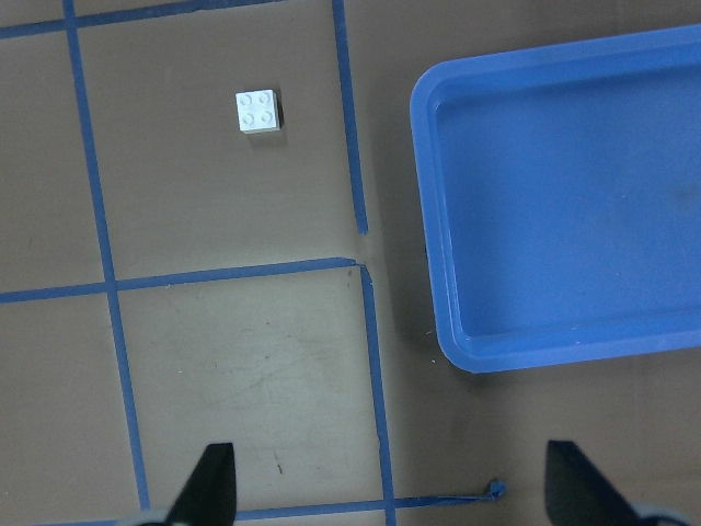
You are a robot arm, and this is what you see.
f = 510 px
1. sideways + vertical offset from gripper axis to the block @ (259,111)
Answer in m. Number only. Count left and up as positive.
(0.10, 0.16)
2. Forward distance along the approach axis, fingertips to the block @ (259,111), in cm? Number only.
30
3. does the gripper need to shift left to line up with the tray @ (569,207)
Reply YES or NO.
NO
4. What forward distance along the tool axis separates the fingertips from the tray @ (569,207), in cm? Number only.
31
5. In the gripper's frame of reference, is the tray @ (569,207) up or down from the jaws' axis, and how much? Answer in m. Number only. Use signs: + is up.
0.07
